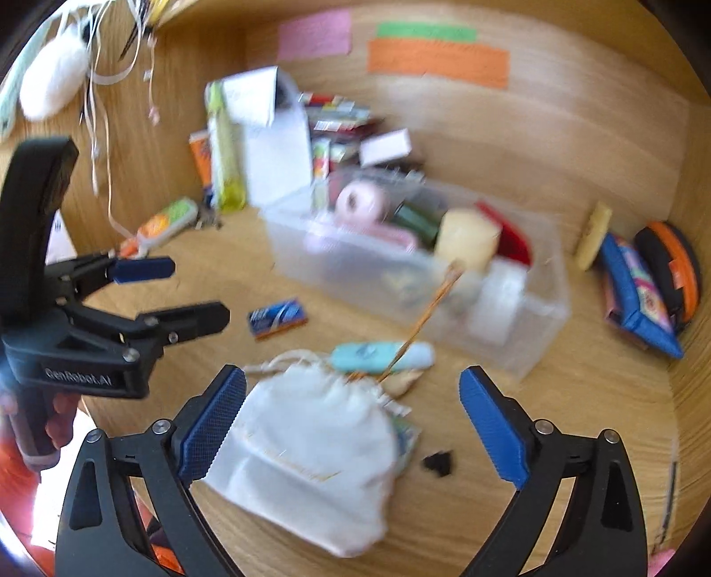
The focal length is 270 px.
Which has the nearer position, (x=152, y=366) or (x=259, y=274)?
(x=152, y=366)

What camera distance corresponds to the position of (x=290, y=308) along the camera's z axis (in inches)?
9.24

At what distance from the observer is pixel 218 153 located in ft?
1.115

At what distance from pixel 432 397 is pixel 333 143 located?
0.321 meters

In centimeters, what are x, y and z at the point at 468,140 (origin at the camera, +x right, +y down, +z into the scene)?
(17.0, -22.5, 32.6)

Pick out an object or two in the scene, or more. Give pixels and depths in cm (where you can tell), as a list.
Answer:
- small black scrap [438, 464]: 13.6 cm
- clear plastic bin [525, 337]
- teal mini bottle [378, 355]: 19.0 cm
- black-orange case [671, 261]
- white drawstring pouch [311, 457]: 11.3 cm
- blue pouch [640, 301]

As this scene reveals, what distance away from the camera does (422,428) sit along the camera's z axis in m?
0.162

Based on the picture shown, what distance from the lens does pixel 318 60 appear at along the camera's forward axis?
33.3 cm

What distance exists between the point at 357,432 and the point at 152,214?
456mm

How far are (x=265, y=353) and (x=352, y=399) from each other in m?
0.095

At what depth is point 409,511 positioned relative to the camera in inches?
4.71

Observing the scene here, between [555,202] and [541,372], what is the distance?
276 millimetres

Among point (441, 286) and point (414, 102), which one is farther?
point (414, 102)

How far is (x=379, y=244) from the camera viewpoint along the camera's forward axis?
0.608 feet

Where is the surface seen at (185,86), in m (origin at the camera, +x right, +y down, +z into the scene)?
(-0.280, -0.352, 0.296)

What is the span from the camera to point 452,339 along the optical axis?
20.4cm

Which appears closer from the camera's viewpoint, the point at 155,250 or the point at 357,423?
the point at 357,423

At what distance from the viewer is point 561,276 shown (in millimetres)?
156
